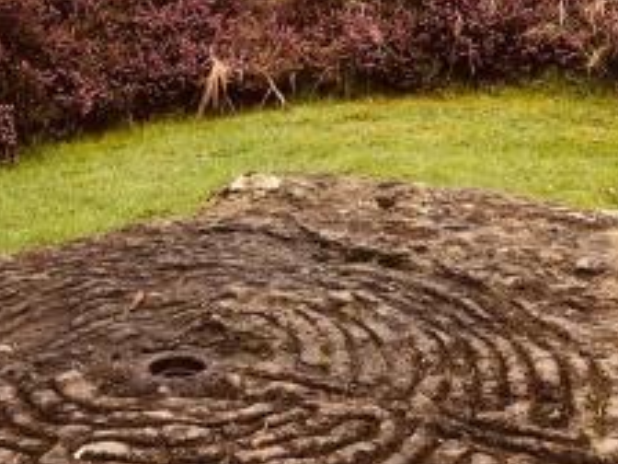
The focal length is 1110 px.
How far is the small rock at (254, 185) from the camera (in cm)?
580.1
